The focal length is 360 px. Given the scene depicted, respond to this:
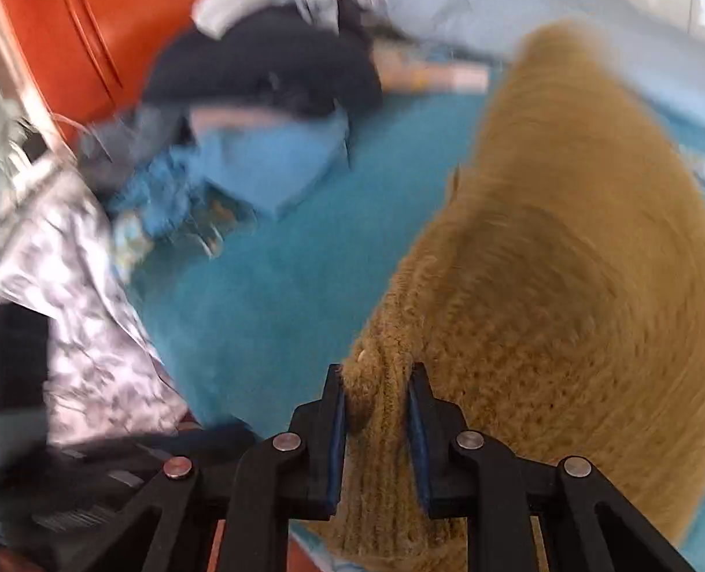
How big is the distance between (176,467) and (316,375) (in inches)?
5.84

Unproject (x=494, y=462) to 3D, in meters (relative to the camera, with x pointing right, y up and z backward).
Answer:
(0.031, -0.039, -0.067)

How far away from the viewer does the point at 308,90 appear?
1.181ft

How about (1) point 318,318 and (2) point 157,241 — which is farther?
(2) point 157,241

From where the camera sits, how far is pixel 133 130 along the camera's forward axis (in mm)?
396

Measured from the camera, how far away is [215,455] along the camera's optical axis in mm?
128

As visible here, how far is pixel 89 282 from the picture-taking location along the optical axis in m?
0.38

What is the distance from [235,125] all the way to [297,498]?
0.39 metres

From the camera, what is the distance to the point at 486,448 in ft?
0.24

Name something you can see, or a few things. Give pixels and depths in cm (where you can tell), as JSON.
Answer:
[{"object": "orange headboard", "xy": [102, 2]}, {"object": "mustard-yellow knitted sweater", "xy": [576, 279]}, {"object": "dark garment", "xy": [270, 65], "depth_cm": 34.9}, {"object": "bed", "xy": [270, 290], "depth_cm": 26.2}, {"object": "folded blue garment", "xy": [270, 158], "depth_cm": 33.7}]

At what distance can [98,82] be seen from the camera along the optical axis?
489mm

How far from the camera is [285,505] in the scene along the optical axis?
0.07 meters

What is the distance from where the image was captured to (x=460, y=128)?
0.35 m

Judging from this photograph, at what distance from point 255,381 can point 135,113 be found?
427mm

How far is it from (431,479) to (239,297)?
224 millimetres

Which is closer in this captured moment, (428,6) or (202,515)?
(202,515)

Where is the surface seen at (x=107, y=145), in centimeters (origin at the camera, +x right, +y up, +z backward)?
(-35.7, 20.1, -39.9)

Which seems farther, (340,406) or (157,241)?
(157,241)
